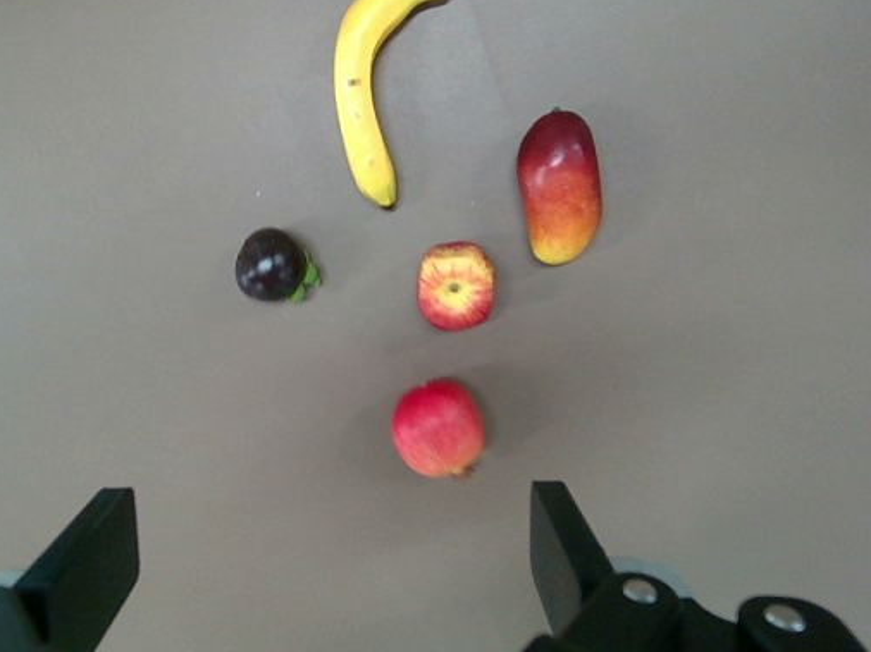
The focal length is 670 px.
How far ahead, along the approach direction, is the banana from the gripper fingers? Roughly is fine. around 39 centimeters
Is the pomegranate left or right of the robot hand? right
Which direction along each gripper axis, and how far, to get the fingertips on the apple located at [457, 269]? Roughly is fine. 7 centimeters right, 1 centimeter up, 36 centimeters forward
The banana, relative to the gripper: left side or right side? right
How far past the fingertips, in the pointing direction, is the pomegranate? Roughly is fine. around 36 centimeters
In the gripper frame, where vertically is the banana compared with the gripper's line of pointing? Roughly is fine. 22 centimeters up
